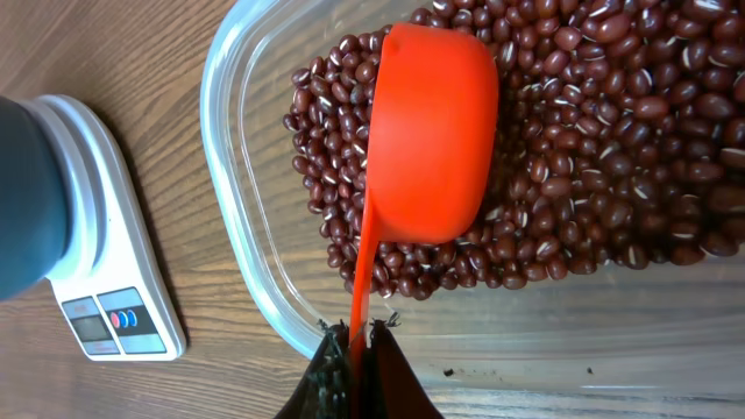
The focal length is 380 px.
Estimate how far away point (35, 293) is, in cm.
43.1
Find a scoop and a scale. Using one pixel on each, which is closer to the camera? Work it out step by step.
Scoop: at (433, 121), depth ≈ 9.1 cm
Scale: at (105, 278), depth ≈ 28.7 cm
Compare the depths: 9.1 < 28.7
Closer: scoop
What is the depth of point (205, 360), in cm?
27.9
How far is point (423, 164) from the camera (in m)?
0.093
